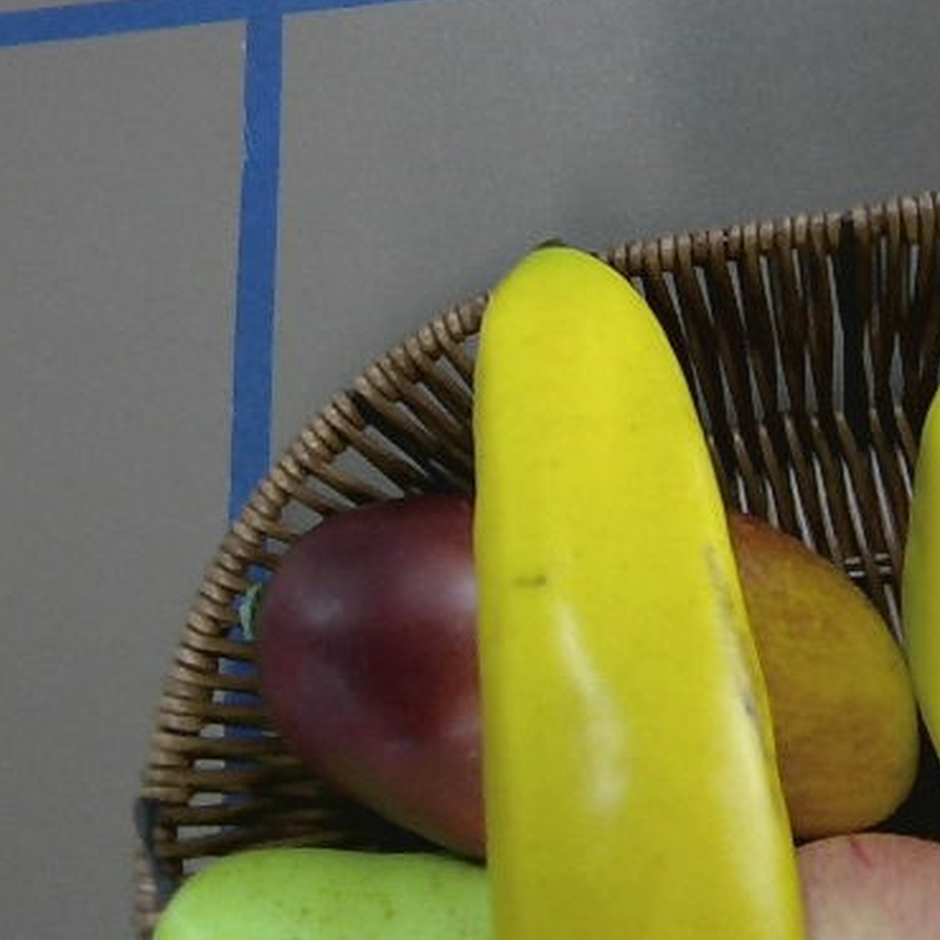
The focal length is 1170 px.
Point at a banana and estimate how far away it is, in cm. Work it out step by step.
Position in the image: (611, 684)
Endpoints: (477, 607), (741, 590)
Size in pixels = sqrt((741 - 477)^2 + (607 - 590)^2) = 265 px
Actual size: about 3.6 cm
Depth = focal length * actual size / size in pixels = 1170 * 3.6 / 265 = 15.9 cm
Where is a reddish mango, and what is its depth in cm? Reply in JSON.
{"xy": [369, 664], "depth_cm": 20.8}
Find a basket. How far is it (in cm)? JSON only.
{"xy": [804, 265], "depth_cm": 23.2}
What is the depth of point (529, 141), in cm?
28.9
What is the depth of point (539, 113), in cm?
29.0
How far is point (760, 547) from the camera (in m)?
0.208
